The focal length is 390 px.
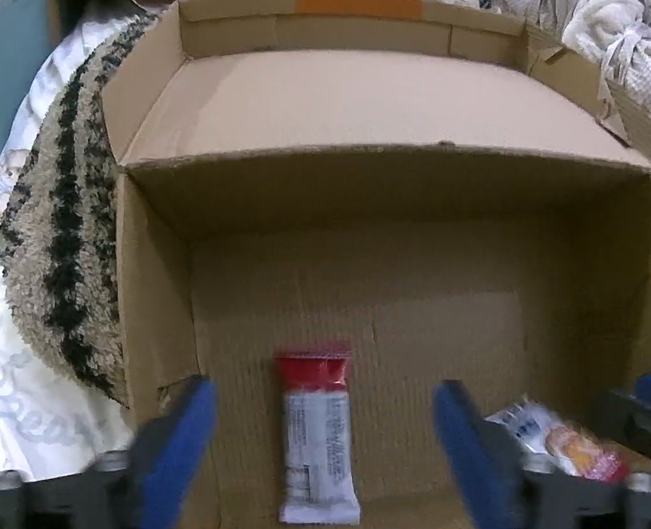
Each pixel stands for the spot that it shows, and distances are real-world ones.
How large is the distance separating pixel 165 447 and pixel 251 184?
0.351 feet

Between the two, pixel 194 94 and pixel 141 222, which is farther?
pixel 194 94

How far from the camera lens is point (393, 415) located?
0.707ft

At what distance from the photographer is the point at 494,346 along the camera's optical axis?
0.766 feet

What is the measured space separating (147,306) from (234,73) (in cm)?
14.3

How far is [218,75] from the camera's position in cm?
20.2

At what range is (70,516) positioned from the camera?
0.176ft

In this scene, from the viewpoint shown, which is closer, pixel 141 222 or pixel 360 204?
pixel 141 222

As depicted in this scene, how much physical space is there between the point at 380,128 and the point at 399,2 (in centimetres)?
18.1

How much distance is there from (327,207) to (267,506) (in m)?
0.172

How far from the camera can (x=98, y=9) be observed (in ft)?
1.940

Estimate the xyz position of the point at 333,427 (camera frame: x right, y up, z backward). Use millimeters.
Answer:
(5, -89, -199)

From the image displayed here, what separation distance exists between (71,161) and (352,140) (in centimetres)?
18.5

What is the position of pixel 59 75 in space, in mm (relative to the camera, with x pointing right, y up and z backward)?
(-386, 283, -423)

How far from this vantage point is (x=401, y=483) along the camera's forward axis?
0.205 meters

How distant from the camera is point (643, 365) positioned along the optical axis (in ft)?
0.594

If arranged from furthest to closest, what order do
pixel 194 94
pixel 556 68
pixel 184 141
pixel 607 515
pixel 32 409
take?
pixel 556 68
pixel 32 409
pixel 194 94
pixel 184 141
pixel 607 515

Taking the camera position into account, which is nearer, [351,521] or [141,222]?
[141,222]

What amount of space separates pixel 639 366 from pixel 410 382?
0.157 metres

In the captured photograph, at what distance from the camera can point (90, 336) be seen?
176 millimetres

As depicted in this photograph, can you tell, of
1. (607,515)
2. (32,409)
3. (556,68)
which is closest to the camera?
(607,515)

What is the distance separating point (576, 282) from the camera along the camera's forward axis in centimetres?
24.6

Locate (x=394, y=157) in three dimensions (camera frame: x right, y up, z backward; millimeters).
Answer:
(26, 41, -144)
